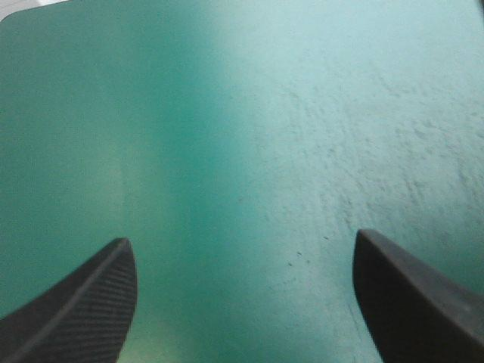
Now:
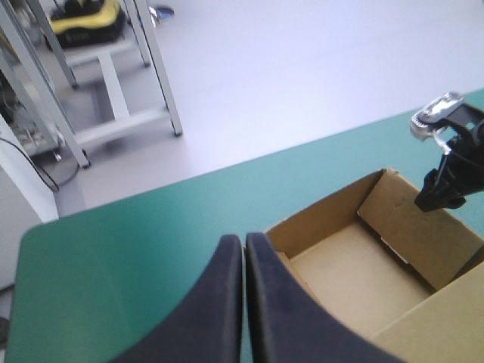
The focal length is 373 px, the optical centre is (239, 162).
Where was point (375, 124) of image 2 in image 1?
out of view
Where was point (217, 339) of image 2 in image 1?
on the gripper
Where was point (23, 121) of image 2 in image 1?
out of view
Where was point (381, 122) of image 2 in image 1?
out of view
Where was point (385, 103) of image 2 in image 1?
out of view
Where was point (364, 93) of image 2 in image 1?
out of view
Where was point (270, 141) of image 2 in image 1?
out of view
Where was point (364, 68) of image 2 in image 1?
out of view
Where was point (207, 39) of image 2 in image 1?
out of view
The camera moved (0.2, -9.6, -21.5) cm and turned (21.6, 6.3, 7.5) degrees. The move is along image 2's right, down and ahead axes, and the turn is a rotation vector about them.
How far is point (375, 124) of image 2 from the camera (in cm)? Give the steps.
In image 1: out of view, so can't triangulate
Depth ≈ 88.7 cm
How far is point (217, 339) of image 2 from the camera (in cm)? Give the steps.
In image 1: it moves with the camera, so can't triangulate
Depth ≈ 6.5 cm
